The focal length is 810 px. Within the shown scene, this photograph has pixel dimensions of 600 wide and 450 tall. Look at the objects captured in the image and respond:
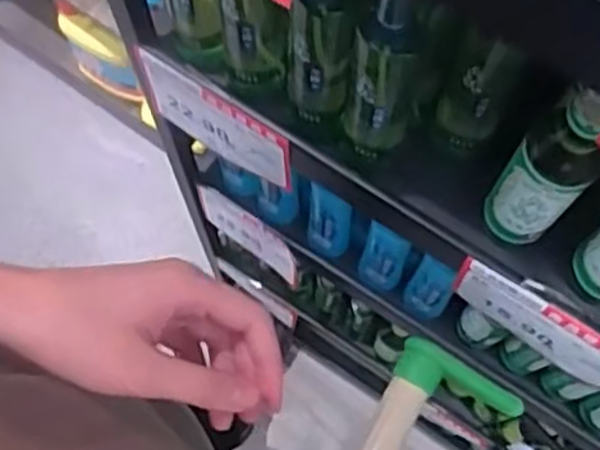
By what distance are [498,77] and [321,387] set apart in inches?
38.83

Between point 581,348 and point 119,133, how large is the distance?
111.6cm

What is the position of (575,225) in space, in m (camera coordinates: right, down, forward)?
(0.189, 0.000, 0.546)

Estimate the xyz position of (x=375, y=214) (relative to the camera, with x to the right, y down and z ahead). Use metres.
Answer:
(0.058, -0.008, 0.613)

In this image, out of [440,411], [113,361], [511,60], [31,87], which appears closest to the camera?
[113,361]

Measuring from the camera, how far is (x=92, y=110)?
1.531m

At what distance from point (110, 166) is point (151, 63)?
39.03 inches

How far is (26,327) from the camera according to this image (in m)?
0.360

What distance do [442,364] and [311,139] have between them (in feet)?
0.639

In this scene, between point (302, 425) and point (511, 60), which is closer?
point (511, 60)

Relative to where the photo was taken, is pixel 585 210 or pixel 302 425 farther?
pixel 302 425

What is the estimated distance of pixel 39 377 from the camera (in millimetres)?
409

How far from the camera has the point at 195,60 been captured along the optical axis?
2.028 feet

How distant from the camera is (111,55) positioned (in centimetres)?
128.7

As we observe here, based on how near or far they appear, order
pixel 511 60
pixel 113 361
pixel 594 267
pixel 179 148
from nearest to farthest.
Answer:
pixel 113 361
pixel 511 60
pixel 594 267
pixel 179 148

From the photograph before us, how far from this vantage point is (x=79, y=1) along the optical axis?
1147 millimetres

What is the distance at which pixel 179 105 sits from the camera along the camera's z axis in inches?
25.97

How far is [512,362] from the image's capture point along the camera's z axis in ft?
2.612

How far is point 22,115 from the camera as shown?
1.634 metres

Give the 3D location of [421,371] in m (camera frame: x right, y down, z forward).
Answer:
(0.082, 0.099, 0.540)

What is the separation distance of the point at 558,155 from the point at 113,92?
3.430 ft

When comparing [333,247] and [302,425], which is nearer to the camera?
[333,247]

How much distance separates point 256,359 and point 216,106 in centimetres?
26.1
